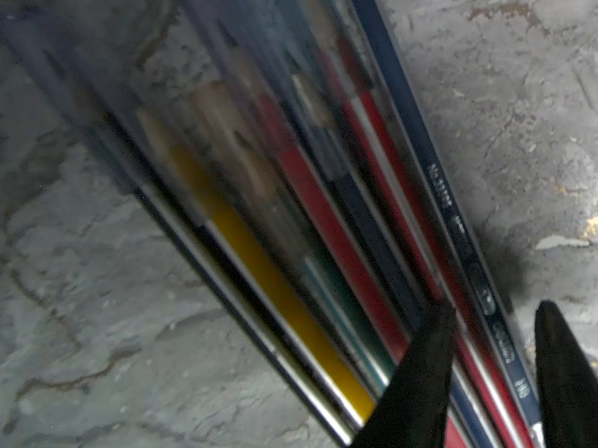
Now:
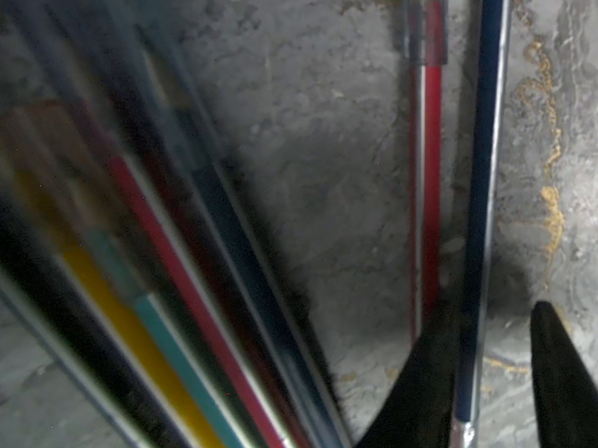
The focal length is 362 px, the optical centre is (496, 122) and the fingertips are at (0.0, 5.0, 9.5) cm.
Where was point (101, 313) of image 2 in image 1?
[247, 273]
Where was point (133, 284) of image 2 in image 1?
[293, 247]
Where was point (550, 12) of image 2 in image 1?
out of view
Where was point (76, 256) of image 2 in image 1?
[227, 221]
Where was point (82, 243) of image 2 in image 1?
[242, 210]
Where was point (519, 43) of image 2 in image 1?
out of view
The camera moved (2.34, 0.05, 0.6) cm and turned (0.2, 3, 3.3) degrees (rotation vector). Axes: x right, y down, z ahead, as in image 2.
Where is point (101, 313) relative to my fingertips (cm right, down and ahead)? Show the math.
Same point in image 1: (247, 273)
Lens distortion: small
Without the rotation = (247, 273) rotated by (-0.2, -3, -3.3) degrees = (227, 295)
Disparity in x = 227 - 101 = 126 px
Pixels from centre = 227 - 496 = -269 px
Depth = (focal length * move right - pixels from centre * move ahead) / disparity = (362 * 2.34 - (-269) * 0.6) / 126 = (847.08 - (-161.4)) / 126 = 1008.48 / 126 = 8.0 cm
Right of the camera: about -8.8 cm
Down from the camera: about 4.0 cm
Offset = (right, down, depth) - fingertips = (-8.8, 4.0, 8.0) - (0.0, 5.0, 9.5) = (-8.8, -1.0, -1.5) cm
Between the fingers? no
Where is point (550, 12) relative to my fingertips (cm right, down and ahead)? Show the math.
Same point in image 1: out of view, so can't triangulate
Depth: about 8.7 cm
Right of the camera = (x - centre x) * depth / focal length = (550 - 496) * 8.7 / 362 = 1.3 cm
Down from the camera = (y - centre y) * depth / focal length = (12 - 122) * 8.7 / 362 = -2.6 cm
Offset = (right, down, depth) - fingertips = (1.3, -2.6, 8.7) - (0.0, 5.0, 9.5) = (1.3, -7.6, -0.8) cm
Between the fingers? no
